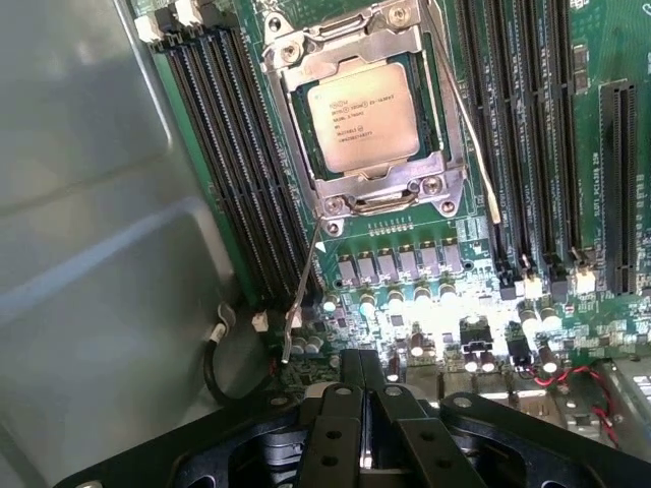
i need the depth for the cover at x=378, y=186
7.1 in
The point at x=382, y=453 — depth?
3.9 in
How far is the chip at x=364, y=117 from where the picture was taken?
6.6 in
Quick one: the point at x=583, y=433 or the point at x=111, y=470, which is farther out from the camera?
the point at x=583, y=433
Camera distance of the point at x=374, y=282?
8.2 in
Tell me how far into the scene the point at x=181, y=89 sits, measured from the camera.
7.2 in
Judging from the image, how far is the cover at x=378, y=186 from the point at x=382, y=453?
4.4 in
